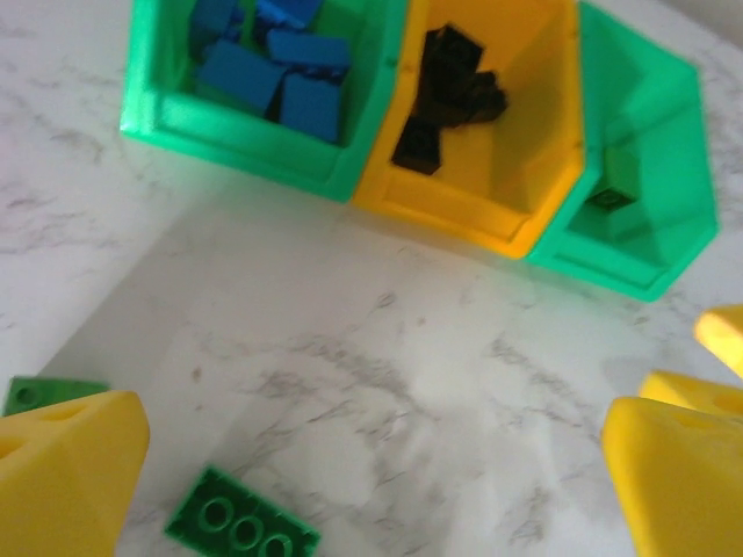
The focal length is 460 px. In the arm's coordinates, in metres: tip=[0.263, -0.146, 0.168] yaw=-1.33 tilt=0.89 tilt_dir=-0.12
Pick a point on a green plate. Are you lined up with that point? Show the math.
Green plate: pixel (242, 532)
Where the gripper would land, going straight down: (250, 415)
Offset right in the image ≈ -0.002 m
Offset up in the image ≈ -0.051 m
Image right, in the arm's axes = (cos(yaw), sin(yaw)) = (cos(-1.33), sin(-1.33)) = (0.238, -0.971)
Image up, in the arm's axes = (-sin(yaw), cos(yaw)) = (0.971, 0.238)
Move = offset right × image right + offset up × image up = -0.002 × (0.238, -0.971) + (-0.051) × (0.971, 0.238) = (-0.050, -0.010) m
New position = tip + move = (0.263, -0.146) + (-0.050, -0.010) = (0.213, -0.156) m
Length of the move = √((-0.050)² + (-0.010)²) = 0.051 m
Lined up (within 0.02 m)? 0.051 ≥ 0.02, so no
